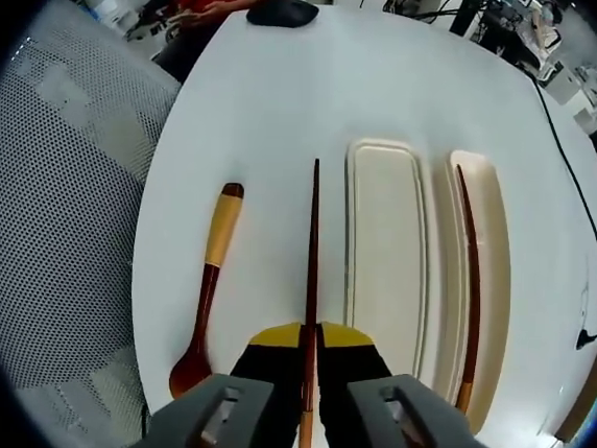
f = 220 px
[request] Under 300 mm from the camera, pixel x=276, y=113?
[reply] yes
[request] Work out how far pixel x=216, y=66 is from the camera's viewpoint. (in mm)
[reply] 186 mm
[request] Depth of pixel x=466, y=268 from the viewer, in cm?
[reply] 10.8 cm
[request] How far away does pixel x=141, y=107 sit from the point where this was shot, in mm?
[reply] 151 mm
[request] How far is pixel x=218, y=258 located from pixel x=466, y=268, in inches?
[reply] 6.2 in
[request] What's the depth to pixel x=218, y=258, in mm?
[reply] 133 mm
